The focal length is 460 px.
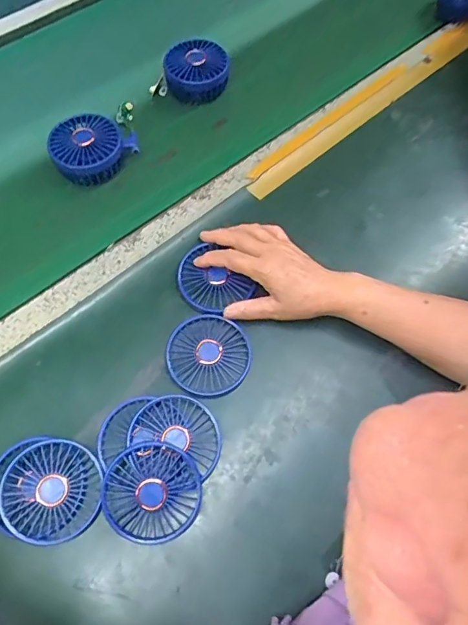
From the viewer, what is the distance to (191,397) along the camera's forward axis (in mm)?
468

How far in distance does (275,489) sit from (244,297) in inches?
7.81

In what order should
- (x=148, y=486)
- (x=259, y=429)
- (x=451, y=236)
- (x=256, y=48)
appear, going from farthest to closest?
1. (x=256, y=48)
2. (x=451, y=236)
3. (x=259, y=429)
4. (x=148, y=486)

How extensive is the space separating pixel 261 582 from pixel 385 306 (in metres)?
0.28

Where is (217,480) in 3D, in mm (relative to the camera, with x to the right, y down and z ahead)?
(-16, 161, 445)

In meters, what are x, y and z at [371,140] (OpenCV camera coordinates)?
(0.185, -0.231, 0.626)

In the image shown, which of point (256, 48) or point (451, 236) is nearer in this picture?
point (451, 236)

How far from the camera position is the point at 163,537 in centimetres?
41.5

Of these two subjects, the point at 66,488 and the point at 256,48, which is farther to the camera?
the point at 256,48

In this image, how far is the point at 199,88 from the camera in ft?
2.02

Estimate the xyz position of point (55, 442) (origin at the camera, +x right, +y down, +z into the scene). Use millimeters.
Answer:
(-165, 121, 431)

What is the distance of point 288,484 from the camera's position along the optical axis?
17.58 inches

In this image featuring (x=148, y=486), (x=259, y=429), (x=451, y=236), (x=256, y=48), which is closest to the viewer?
(x=148, y=486)

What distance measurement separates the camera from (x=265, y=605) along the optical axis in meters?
0.41

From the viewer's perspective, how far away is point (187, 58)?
1.984ft

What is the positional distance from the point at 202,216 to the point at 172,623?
415mm

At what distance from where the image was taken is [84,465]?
43.5 cm

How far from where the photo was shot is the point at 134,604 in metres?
0.41

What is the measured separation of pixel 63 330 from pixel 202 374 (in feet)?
0.50

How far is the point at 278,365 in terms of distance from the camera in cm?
49.0

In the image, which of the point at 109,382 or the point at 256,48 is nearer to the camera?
the point at 109,382

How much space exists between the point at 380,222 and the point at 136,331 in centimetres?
32.3

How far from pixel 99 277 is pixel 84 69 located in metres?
0.93
